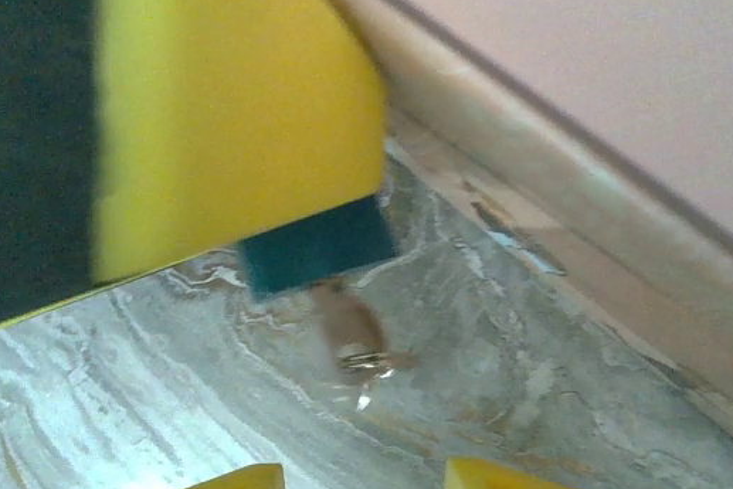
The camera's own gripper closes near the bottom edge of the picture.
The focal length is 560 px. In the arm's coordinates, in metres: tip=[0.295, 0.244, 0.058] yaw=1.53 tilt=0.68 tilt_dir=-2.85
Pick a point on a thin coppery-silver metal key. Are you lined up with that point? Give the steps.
Thin coppery-silver metal key: at (350, 323)
Going straight down, the gripper lands at: (409, 457)
Gap right in the image ≈ -0.014 m
Gap up in the image ≈ 0.032 m
Image right, in the arm's axes = (cos(yaw), sin(yaw)) = (cos(1.53), sin(1.53)) = (0.041, 0.999)
Image up, in the arm's axes = (-sin(yaw), cos(yaw)) = (-0.999, 0.041)
Move = gap right × image right + gap up × image up = -0.014 × (0.041, 0.999) + 0.032 × (-0.999, 0.041) = (-0.033, -0.013) m
Target = tip + move = (0.295, 0.244) + (-0.033, -0.013) = (0.262, 0.231) m
Distance to move = √((-0.033)² + (-0.013)²) = 0.035 m
Lined up (within 0.02 m)? 0.035 ≥ 0.02, so no
